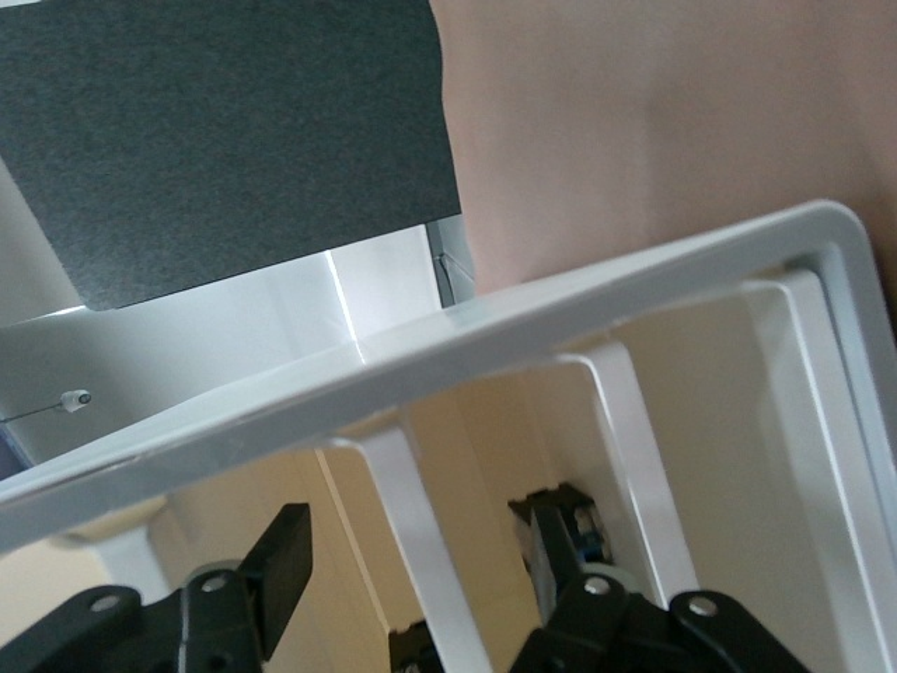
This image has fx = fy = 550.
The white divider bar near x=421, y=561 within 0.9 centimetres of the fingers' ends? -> No
